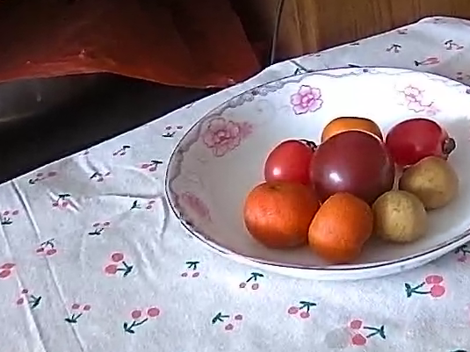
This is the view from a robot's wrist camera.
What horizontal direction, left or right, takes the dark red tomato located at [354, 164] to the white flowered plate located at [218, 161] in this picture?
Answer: left
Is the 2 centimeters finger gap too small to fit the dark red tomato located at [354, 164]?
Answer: yes
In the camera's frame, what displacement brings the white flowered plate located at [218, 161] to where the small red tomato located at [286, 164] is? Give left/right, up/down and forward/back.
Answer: right by 3.3 centimeters, down by 0.7 centimeters, back by 3.3 centimeters
